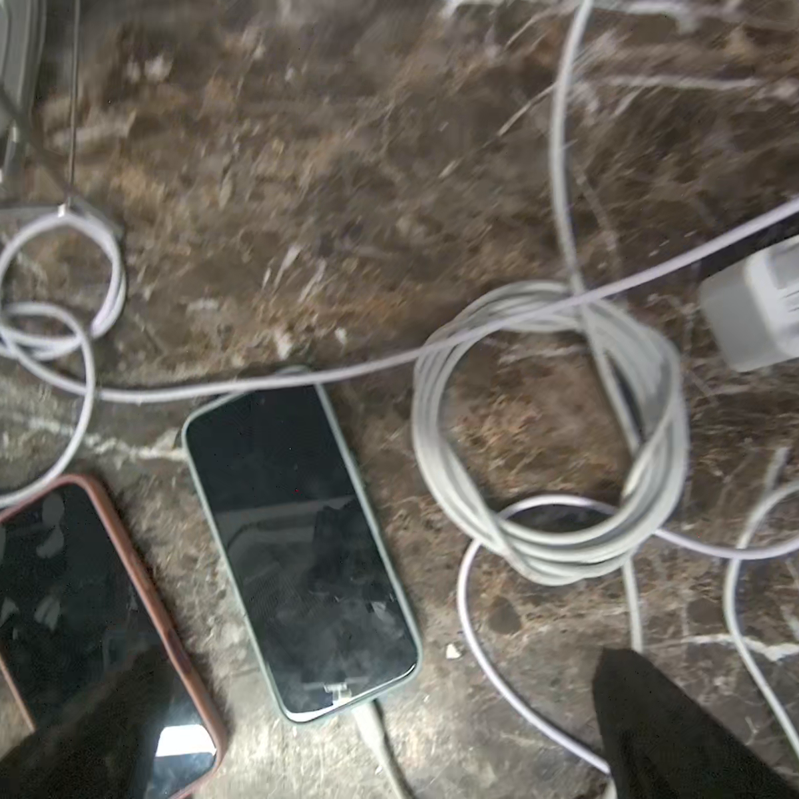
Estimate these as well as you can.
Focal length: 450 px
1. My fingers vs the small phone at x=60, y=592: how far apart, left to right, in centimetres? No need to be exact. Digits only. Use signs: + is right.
-16
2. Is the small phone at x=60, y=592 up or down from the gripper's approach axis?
down
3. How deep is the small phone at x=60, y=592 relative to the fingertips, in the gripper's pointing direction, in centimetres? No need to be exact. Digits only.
9
